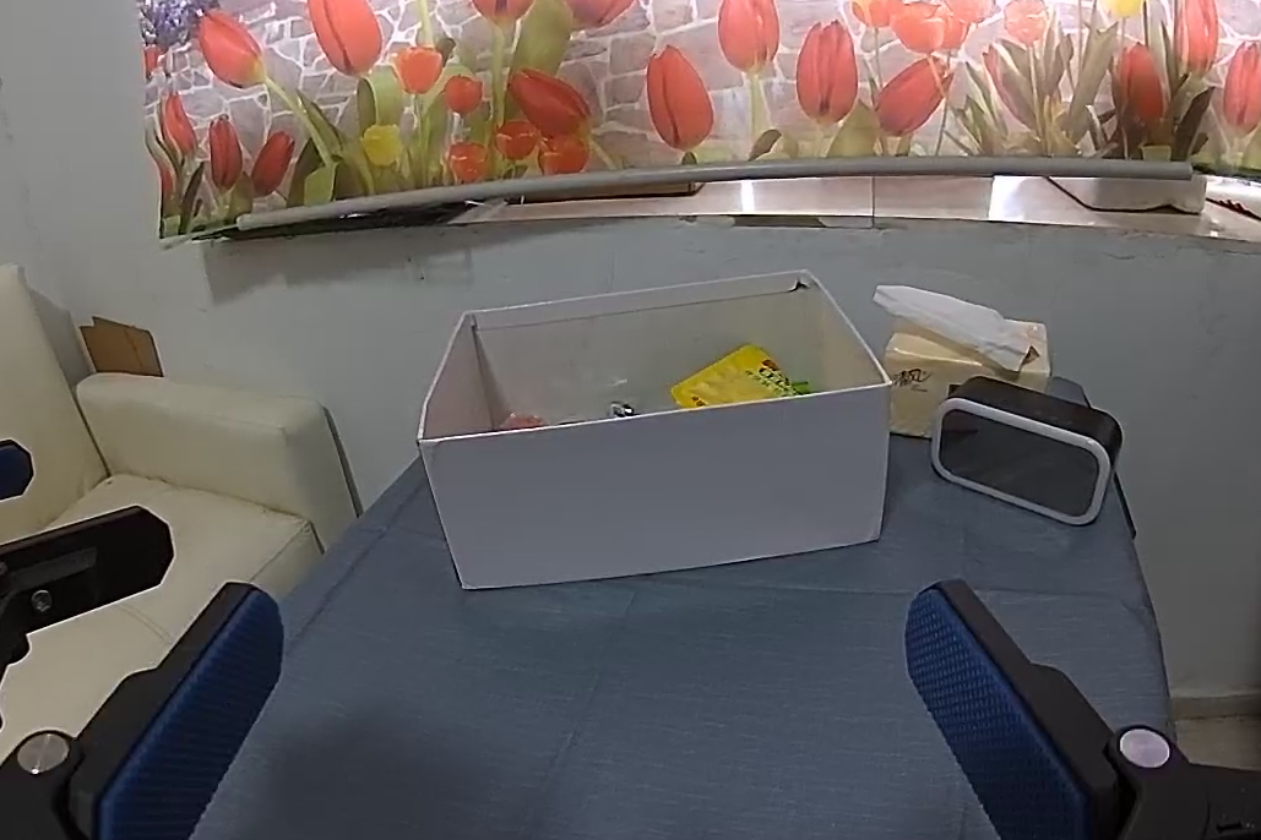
The true width of the white box located at 658,490 is 28cm.
The vector from the tissue box located at 923,363 to the white box located at 658,490 has a length of 24cm.
In this photo, of the white box located at 658,490 and the tissue box located at 923,363, the one closer to the camera is the white box.
